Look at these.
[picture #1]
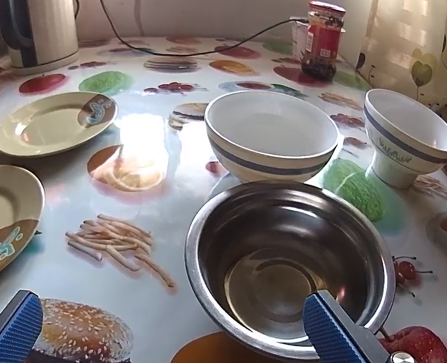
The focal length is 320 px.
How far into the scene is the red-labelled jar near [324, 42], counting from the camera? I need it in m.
0.484m.
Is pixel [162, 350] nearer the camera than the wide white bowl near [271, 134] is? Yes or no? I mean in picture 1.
Yes.
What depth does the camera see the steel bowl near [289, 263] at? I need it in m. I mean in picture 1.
0.210m.
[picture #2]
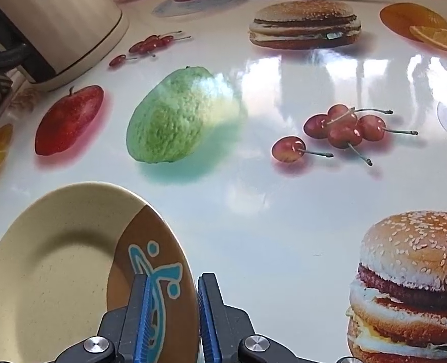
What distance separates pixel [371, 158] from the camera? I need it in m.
0.157m.
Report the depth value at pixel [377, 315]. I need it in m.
0.119m.
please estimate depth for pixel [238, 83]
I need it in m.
0.214m.
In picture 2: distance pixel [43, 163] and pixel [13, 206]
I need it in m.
0.047m.
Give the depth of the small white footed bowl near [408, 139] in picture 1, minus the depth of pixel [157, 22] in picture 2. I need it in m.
-0.066m.
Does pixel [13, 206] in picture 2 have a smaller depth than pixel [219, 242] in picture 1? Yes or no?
No.
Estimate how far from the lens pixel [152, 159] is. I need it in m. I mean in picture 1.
0.295m.
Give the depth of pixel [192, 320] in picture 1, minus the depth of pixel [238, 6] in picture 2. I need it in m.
-0.098m.
